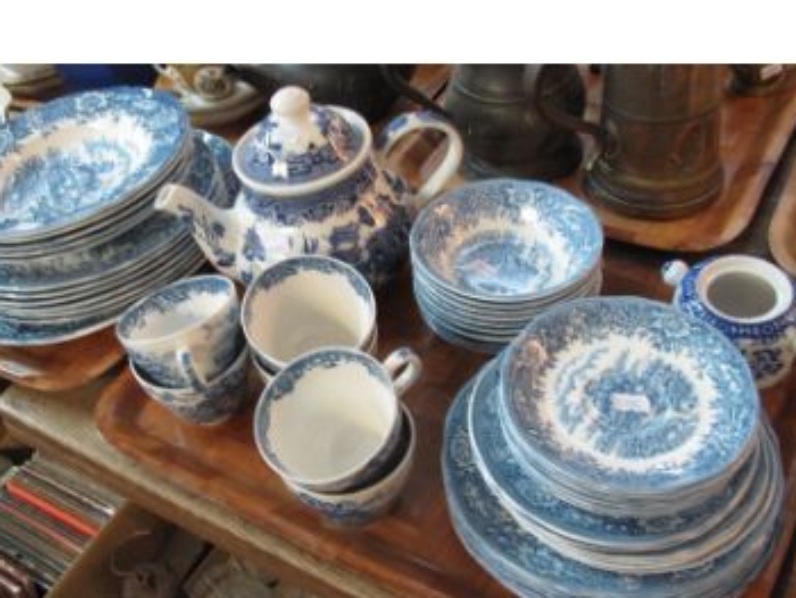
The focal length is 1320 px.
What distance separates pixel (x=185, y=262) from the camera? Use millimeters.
1162 millimeters.
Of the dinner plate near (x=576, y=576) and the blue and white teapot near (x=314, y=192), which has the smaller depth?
The dinner plate.
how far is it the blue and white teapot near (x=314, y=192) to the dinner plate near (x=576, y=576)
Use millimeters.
360 millimeters.
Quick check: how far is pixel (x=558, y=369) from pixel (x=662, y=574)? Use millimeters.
160 millimeters.
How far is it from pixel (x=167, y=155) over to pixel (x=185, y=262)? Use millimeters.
94 millimeters.
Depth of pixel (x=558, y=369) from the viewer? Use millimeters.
943 millimeters.
